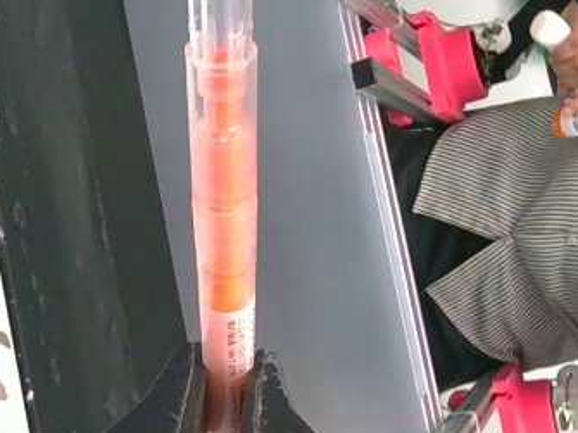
Input: Is the person at (566,233) more remote from the camera than the point at (394,406)?
Options: Yes | No
Output: Yes
Input: Is the pen at (223,180) more remote from the camera than the point at (542,271)?
Options: No | Yes
Output: No
Input: Is the point at (328,81) more remote from the camera than the point at (114,354)?
Options: Yes | No
Output: Yes
